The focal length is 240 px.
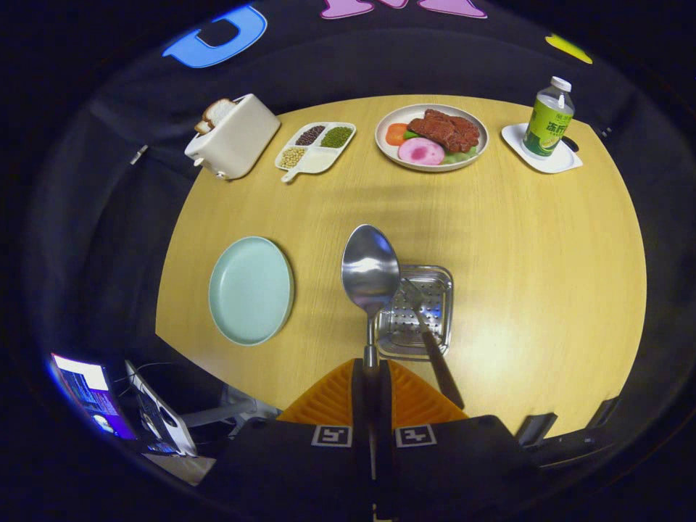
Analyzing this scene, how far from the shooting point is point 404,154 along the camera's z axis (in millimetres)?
360

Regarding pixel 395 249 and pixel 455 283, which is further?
pixel 395 249

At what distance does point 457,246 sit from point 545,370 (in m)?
0.245

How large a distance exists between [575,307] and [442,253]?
0.223 metres

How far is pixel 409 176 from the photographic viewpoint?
35.8cm

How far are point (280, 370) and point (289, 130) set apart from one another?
63.3cm

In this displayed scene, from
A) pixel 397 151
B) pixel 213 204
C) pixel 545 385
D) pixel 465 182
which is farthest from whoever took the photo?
pixel 213 204

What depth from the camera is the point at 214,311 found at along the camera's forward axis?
40.4 centimetres

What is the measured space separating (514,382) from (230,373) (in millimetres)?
495

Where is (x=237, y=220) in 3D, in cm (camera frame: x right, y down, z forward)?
(-24.8, -10.3, 48.4)

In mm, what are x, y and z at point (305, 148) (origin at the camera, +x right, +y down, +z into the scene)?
(-97, -276, 455)

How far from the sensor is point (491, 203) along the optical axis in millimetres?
294

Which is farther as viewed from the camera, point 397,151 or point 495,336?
point 397,151

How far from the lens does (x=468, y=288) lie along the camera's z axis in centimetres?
27.8

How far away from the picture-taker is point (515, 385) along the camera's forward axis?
214 millimetres

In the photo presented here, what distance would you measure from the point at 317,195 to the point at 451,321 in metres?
0.325

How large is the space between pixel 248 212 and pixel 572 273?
0.605m

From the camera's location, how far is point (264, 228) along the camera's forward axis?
441mm

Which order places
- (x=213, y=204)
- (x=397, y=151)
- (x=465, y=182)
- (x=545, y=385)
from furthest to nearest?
(x=213, y=204) → (x=397, y=151) → (x=465, y=182) → (x=545, y=385)

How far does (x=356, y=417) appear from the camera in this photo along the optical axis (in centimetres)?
7.5

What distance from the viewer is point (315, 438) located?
2.26 inches

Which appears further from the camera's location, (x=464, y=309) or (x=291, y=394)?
(x=291, y=394)

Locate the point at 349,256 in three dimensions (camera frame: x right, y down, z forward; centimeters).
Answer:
(0.1, -0.3, 14.9)
